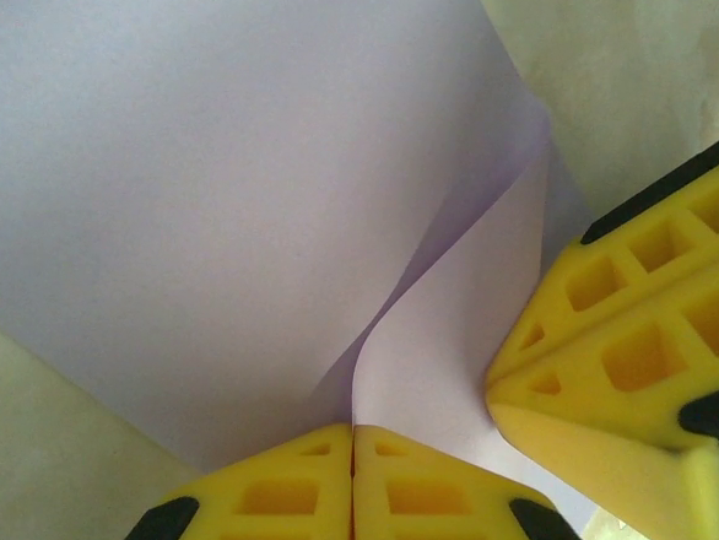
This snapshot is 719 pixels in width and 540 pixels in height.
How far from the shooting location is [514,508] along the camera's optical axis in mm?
62

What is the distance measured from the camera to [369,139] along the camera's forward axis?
88 mm

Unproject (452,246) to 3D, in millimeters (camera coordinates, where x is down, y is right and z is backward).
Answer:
(-5, 19, -100)

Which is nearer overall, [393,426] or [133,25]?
[133,25]

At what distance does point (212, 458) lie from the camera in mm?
82

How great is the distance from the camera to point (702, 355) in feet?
0.208

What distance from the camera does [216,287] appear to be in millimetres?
78

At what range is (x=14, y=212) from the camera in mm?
64

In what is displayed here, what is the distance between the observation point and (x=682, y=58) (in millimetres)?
128

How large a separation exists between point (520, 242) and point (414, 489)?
0.189 ft

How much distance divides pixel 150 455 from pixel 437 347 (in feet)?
0.181

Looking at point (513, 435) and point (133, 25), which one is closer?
point (133, 25)

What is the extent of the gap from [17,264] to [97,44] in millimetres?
32

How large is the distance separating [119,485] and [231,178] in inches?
2.05

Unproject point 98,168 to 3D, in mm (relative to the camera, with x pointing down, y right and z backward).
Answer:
(-15, -37, -68)

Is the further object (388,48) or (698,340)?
(388,48)

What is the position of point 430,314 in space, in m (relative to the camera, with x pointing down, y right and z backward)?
(0.009, 0.014, -0.096)

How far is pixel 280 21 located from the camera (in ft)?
0.254

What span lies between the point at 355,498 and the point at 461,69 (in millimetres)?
80

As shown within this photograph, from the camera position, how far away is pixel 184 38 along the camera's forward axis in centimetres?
7.1

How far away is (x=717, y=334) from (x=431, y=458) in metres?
0.045
